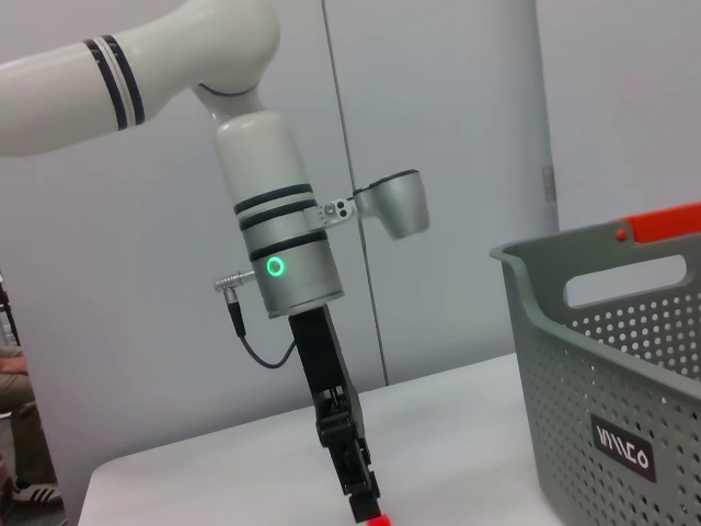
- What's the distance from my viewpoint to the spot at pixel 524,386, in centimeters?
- about 50.1 centimeters
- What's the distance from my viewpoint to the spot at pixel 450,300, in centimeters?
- about 89.0 centimeters
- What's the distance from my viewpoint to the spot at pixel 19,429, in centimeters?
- about 251.4 centimeters
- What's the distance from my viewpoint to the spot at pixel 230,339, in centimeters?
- about 83.0 centimeters
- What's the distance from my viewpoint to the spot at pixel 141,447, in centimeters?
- about 81.4 centimeters
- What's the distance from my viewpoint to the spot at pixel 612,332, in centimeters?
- about 56.4 centimeters
